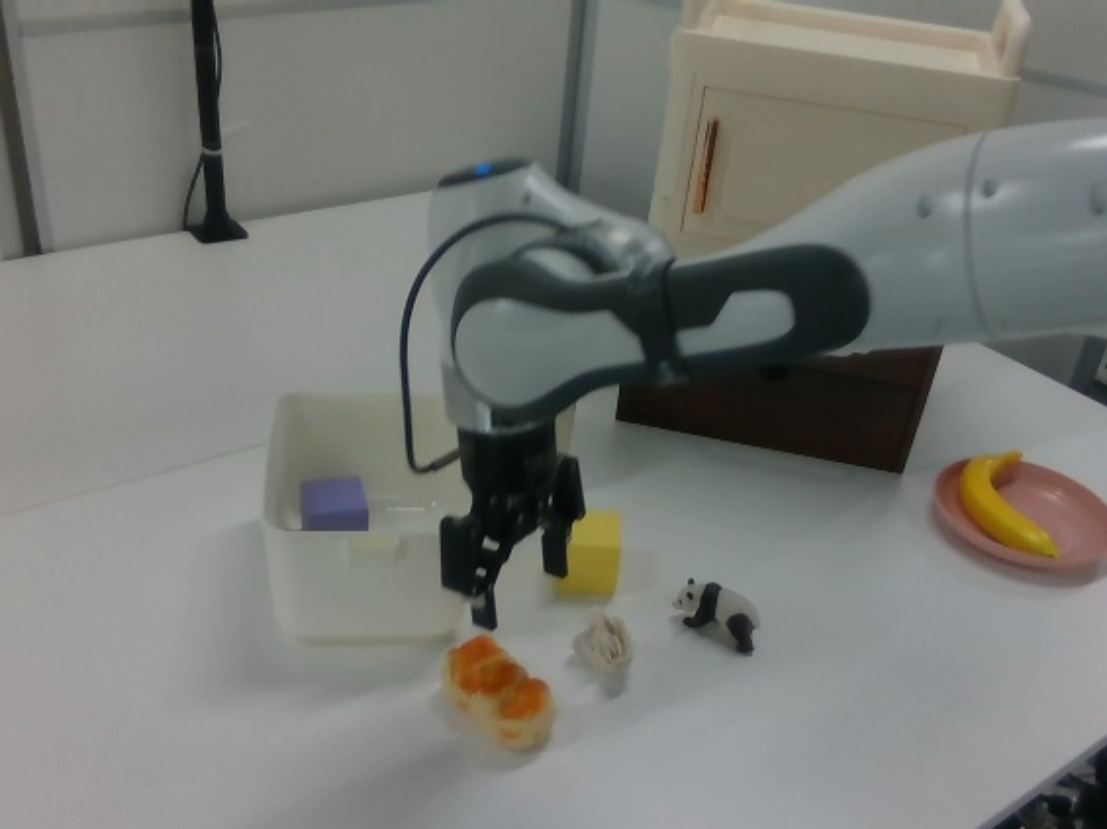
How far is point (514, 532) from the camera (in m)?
0.909
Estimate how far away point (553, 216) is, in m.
0.780
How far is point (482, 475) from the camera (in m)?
0.882
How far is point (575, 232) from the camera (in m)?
0.763
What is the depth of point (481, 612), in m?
0.919
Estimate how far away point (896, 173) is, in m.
0.634
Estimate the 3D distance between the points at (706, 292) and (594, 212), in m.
0.171
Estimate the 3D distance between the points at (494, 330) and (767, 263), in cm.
16.5
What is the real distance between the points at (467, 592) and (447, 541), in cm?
4.1
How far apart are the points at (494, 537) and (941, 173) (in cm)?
43.3
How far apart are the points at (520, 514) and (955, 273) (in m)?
0.397
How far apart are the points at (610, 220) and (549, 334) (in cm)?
13.3
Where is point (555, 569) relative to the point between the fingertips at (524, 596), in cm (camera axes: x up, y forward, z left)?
2.0, 2.7, -2.6
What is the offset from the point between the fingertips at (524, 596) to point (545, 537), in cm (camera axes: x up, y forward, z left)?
4.7, 1.9, -1.7
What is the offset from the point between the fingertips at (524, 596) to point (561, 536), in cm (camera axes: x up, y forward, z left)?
4.9, 1.0, -3.0
